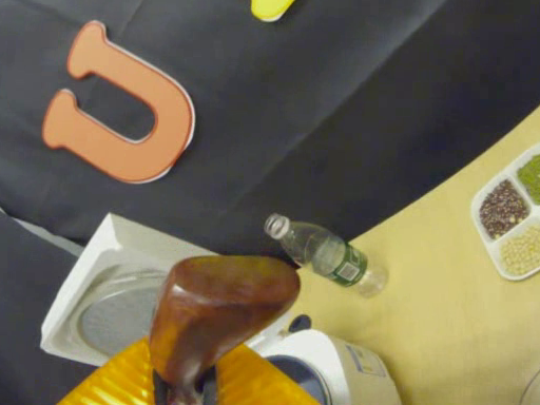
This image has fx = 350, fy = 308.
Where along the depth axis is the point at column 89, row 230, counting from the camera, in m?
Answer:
It's about 0.631 m away.
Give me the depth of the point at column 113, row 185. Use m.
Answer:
About 0.598 m.
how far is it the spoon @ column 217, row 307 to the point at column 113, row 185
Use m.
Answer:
It comes to 0.604 m.
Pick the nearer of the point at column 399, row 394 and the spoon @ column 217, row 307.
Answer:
The closer one is the spoon @ column 217, row 307.
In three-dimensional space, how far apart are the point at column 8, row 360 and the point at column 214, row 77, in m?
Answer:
approx 1.049 m
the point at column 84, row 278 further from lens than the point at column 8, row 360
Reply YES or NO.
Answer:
NO.
